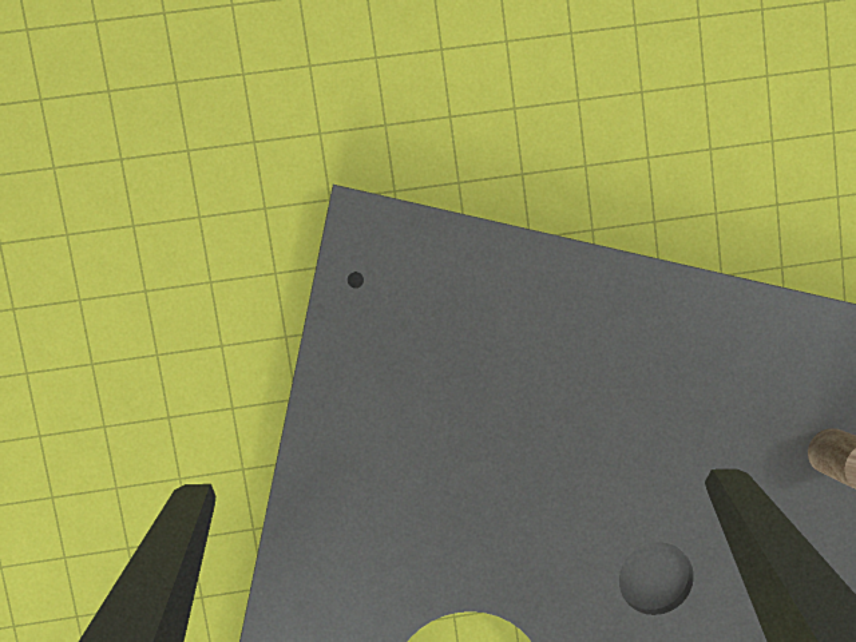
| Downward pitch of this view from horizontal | 84° |
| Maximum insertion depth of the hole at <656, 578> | 0.3 cm |
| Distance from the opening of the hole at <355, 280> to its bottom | 0.4 cm |
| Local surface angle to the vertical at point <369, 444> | 90° |
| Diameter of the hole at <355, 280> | 0.5 cm |
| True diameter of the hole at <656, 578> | 2.5 cm |
